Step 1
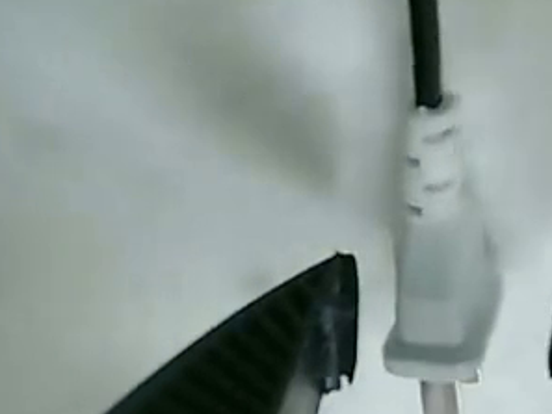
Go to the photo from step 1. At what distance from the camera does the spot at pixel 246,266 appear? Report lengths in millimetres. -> 146 mm.
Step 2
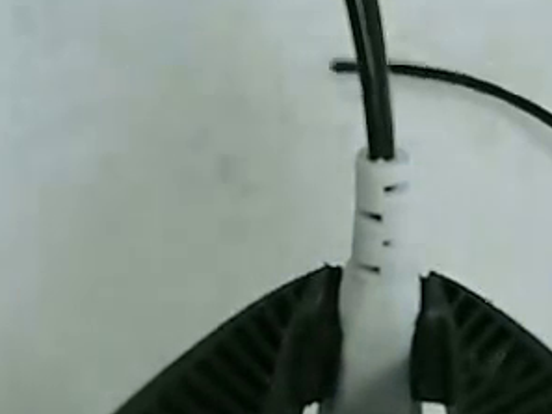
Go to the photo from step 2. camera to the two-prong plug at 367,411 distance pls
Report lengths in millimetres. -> 127 mm.
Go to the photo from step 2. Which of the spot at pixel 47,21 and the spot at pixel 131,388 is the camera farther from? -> The spot at pixel 47,21.
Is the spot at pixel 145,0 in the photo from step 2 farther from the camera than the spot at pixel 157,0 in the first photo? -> Yep.
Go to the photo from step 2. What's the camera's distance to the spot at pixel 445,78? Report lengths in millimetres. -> 265 mm.
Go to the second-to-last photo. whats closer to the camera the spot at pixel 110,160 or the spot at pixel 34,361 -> The spot at pixel 110,160.
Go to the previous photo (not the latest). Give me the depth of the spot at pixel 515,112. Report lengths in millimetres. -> 117 mm.
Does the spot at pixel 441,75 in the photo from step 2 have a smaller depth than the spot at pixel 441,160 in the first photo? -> Nope.
